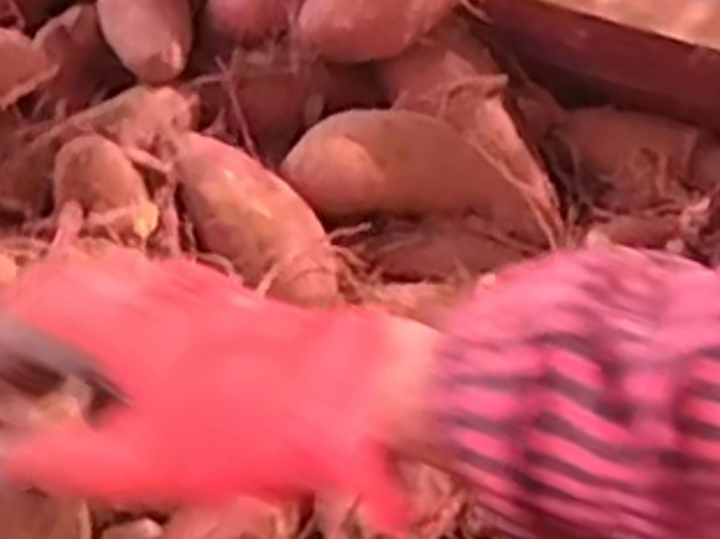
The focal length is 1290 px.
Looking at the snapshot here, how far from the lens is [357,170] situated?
691 mm

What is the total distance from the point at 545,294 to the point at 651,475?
63 mm

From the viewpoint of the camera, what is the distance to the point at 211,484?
39.7 cm

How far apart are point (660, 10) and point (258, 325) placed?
409mm

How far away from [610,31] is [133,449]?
0.443 metres

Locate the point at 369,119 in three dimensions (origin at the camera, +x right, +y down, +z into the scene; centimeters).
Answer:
(0.5, -8.2, 70.5)

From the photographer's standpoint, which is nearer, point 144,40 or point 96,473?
point 96,473

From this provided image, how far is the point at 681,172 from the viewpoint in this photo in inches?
29.48

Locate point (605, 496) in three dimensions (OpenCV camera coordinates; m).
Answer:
(0.075, 0.069, 0.392)

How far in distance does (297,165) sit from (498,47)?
154mm

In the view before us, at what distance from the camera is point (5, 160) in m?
0.696

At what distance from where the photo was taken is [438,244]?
0.705 meters

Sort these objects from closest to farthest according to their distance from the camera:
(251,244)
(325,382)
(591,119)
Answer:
(325,382), (251,244), (591,119)

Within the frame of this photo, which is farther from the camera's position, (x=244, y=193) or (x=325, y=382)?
(x=244, y=193)

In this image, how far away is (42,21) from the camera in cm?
78.6

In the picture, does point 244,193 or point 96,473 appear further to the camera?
point 244,193

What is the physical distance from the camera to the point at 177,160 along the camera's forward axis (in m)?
0.681

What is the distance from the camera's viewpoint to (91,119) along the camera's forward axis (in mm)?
677

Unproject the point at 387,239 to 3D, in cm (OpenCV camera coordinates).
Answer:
(1.5, -1.7, 70.8)

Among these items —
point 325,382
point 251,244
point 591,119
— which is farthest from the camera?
point 591,119

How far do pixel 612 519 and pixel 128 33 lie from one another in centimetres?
42.4

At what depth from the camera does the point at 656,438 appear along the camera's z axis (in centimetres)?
37.9

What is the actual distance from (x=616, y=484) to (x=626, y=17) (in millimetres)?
406
